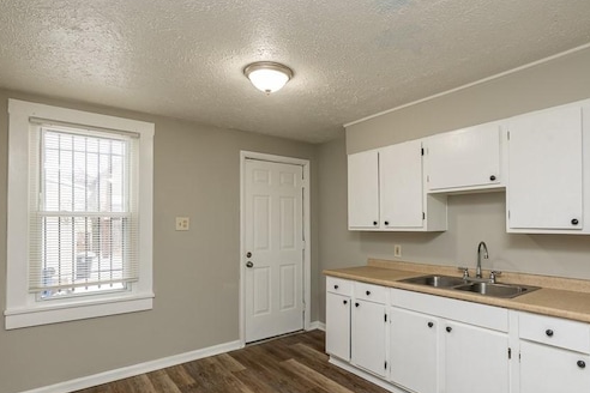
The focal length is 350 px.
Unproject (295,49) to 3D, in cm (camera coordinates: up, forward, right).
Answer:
(87, 214, 1)

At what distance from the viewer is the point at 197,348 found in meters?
3.49

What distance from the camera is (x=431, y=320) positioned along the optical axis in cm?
232

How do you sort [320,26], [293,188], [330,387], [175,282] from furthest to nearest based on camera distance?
[293,188] > [175,282] > [330,387] > [320,26]

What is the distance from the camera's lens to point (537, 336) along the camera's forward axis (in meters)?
1.75

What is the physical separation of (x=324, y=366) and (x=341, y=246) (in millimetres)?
1406

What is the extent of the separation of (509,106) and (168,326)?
343 centimetres

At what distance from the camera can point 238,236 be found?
3824 millimetres

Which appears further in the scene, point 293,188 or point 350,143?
point 293,188

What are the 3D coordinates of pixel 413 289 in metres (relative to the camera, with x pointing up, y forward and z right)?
(-0.69, 2.47, 0.88)

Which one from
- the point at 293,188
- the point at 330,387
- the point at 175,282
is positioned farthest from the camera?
the point at 293,188

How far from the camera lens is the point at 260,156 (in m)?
4.05

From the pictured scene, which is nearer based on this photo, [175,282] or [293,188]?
[175,282]

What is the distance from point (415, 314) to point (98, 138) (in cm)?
300

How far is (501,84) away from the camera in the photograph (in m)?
2.38

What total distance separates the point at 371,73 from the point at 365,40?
454 millimetres

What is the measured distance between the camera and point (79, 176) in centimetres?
305

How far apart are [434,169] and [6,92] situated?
332 centimetres

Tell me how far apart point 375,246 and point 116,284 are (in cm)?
251

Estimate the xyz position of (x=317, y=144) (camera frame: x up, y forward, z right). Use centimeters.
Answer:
(67, 456, 30)

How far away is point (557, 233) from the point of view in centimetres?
199

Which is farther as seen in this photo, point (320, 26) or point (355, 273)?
point (355, 273)

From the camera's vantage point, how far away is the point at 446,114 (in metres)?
2.73
